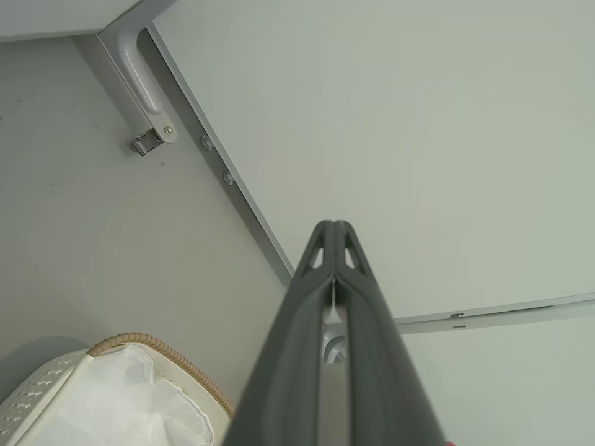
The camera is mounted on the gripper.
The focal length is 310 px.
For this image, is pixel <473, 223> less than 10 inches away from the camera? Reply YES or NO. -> NO.
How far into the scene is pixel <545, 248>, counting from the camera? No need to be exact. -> 25 inches.
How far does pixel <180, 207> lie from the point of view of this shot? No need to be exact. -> 25 inches.
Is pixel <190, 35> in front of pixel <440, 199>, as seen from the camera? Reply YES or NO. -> YES.
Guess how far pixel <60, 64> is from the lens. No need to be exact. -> 19 inches.
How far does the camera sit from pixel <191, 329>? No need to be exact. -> 23 inches.
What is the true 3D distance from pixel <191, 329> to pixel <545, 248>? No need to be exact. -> 31 inches.
